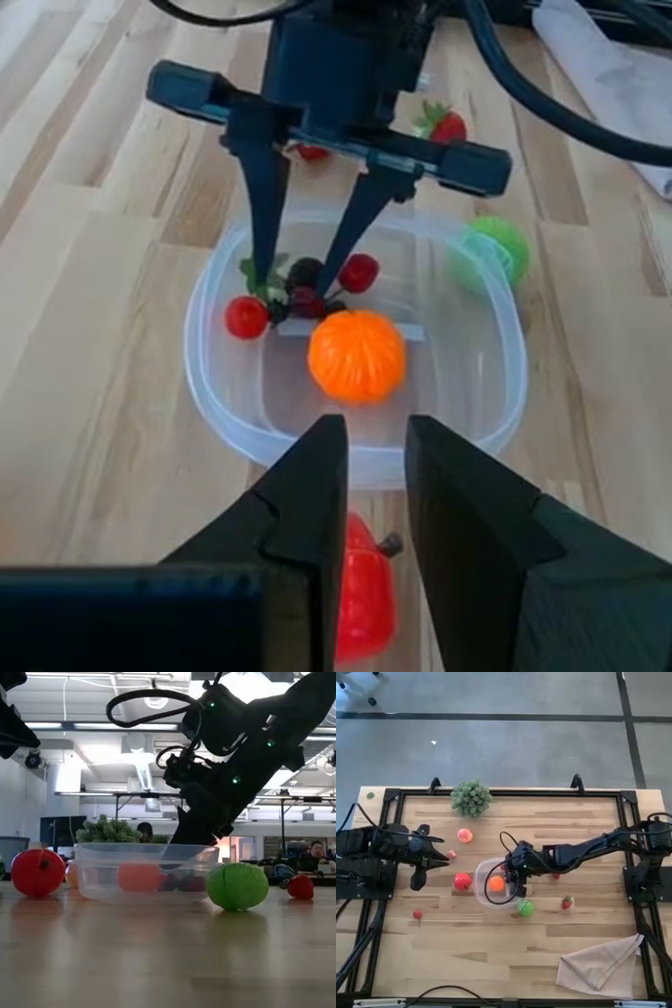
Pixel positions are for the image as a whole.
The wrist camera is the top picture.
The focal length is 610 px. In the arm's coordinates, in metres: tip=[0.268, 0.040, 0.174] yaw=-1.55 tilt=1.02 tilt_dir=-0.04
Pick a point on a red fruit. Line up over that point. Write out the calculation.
Red fruit: pixel (364, 579)
Where the gripper would land: (314, 661)
Gap right in the image ≈ 0.019 m
Gap up in the image ≈ 0.026 m
Image right, in the arm's axes = (cos(yaw), sin(yaw)) = (cos(-1.55), sin(-1.55)) = (0.021, -1.000)
Image up, in the arm's axes = (-sin(yaw), cos(yaw)) = (1.000, 0.021)
Move = gap right * image right + gap up * image up = 0.019 * (0.021, -1.000) + 0.026 * (1.000, 0.021) = (0.026, -0.018) m
Target = tip + move = (0.268, 0.040) + (0.026, -0.018) = (0.294, 0.022) m
Distance to move = sqrt(0.026^2 + (-0.018)^2) = 0.032 m
Already lined up (within 0.02 m)? 0.032 >= 0.02, so no
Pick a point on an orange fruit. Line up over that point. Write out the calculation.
Orange fruit: pixel (355, 355)
Where the gripper would land: (314, 661)
Gap right in the image ≈ 0.017 m
Gap up in the image ≈ 0.136 m
Image right, in the arm's axes = (cos(yaw), sin(yaw)) = (cos(-1.55), sin(-1.55)) = (0.021, -1.000)
Image up, in the arm's axes = (-sin(yaw), cos(yaw)) = (1.000, 0.021)
Move = gap right * image right + gap up * image up = 0.017 * (0.021, -1.000) + 0.136 * (1.000, 0.021) = (0.136, -0.014) m
Target = tip + move = (0.268, 0.040) + (0.136, -0.014) = (0.404, 0.026) m
Distance to move = sqrt(0.136^2 + (-0.014)^2) = 0.137 m
Already lined up (within 0.02 m)? 0.137 >= 0.02, so no
